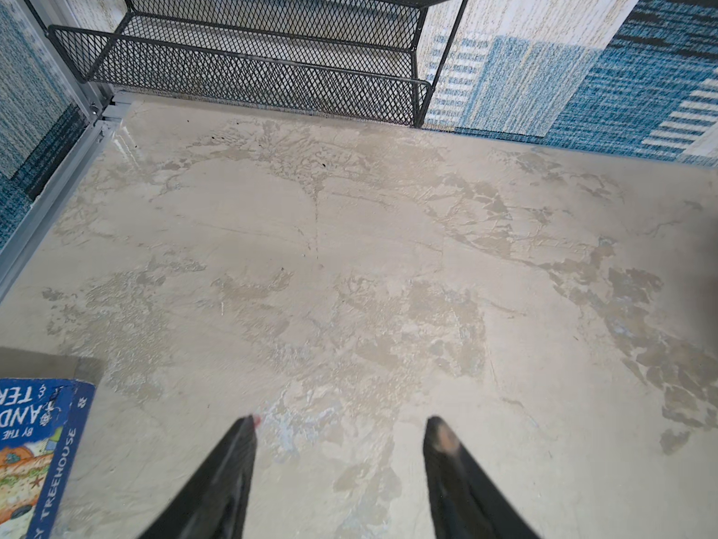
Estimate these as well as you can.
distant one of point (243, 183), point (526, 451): Point (243, 183).
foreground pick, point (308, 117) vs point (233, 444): Point (233, 444).
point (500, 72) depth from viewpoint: 39.2 cm.
